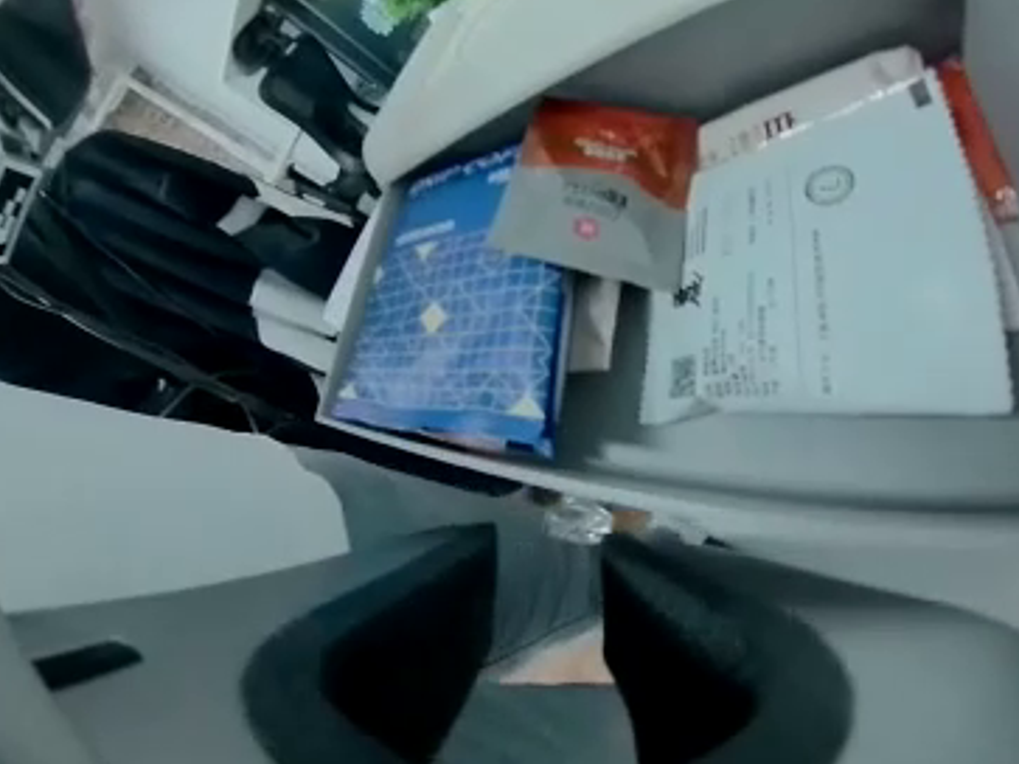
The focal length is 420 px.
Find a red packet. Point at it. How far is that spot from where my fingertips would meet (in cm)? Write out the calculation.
Where the fingertips would meet: at (524, 520), depth ~ 10.7 cm
Red packet: at (602, 189), depth ~ 12.8 cm
Ahead = object depth - fingertip depth = 12.8 - 10.7 = 2.1 cm
Right of the fingertips ~ 2.3 cm
Down from the fingertips ~ -9.4 cm
Straight-line distance = sqrt(ahead**2 + right**2 + down**2) = sqrt(2.1**2 + 2.3**2 + (-9.4)**2) = 9.9 cm
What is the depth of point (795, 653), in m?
0.047
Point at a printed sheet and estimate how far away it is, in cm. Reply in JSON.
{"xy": [837, 273], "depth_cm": 8.6}
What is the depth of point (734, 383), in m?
0.101
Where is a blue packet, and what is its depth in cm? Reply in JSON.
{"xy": [461, 299], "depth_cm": 14.6}
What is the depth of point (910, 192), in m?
0.077
